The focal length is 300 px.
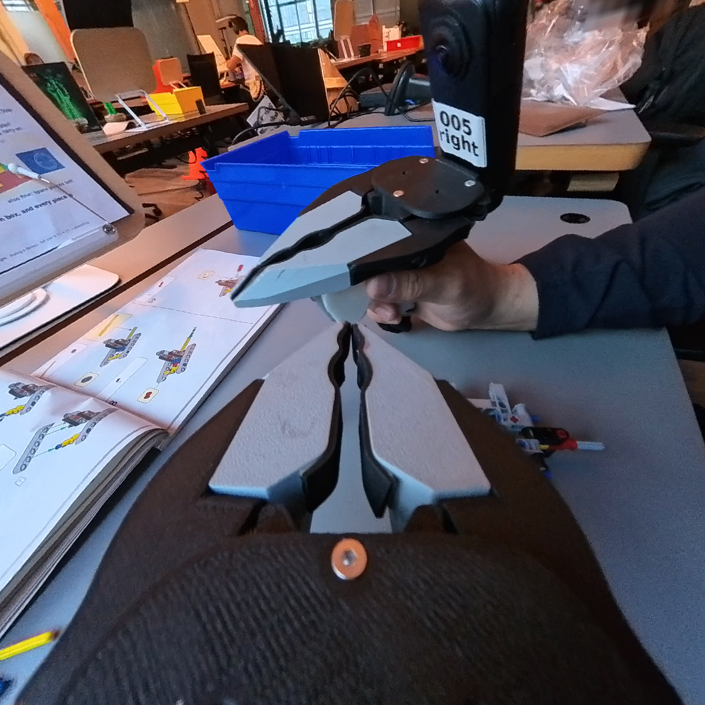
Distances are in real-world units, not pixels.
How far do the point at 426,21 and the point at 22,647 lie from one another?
35.2 cm

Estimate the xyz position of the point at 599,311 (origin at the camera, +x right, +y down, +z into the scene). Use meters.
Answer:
(0.198, -0.033, 0.237)

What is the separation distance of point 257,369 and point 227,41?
23.088ft

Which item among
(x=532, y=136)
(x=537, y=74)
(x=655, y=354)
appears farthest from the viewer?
(x=537, y=74)

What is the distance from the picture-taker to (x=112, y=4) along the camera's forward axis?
4.030ft

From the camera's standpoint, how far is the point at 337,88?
90.0 cm

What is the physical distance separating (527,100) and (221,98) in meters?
4.70

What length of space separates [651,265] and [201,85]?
500.2cm

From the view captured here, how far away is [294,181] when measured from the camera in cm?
37.9

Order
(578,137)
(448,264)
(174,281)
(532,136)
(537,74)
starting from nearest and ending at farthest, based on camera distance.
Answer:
(448,264), (174,281), (578,137), (532,136), (537,74)

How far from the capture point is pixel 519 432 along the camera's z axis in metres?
0.18

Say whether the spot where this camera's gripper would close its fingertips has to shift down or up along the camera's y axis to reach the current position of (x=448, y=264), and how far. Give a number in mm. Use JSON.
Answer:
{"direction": "up", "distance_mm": 44}

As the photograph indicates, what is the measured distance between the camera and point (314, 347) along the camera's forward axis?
4.39 inches

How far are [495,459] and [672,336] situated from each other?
1.085 feet

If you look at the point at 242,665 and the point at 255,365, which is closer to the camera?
the point at 242,665

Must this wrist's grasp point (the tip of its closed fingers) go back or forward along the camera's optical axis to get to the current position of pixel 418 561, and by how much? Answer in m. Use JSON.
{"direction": "back", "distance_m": 0.103}

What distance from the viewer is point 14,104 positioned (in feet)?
1.05

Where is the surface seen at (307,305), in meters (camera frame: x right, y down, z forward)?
(-0.050, -0.052, 0.329)

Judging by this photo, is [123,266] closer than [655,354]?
No

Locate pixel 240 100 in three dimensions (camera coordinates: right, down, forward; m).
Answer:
(-1.602, -3.612, 4.238)

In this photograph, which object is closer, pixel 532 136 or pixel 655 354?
pixel 655 354

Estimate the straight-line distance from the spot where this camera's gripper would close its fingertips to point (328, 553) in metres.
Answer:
0.11

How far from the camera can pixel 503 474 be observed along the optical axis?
6.8cm

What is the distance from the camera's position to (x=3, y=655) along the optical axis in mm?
143

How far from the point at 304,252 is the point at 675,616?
243 mm

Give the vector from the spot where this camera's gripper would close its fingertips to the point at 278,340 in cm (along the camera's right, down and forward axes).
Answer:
(-7.3, 0.3, 14.1)

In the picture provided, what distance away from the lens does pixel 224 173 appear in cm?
42.6
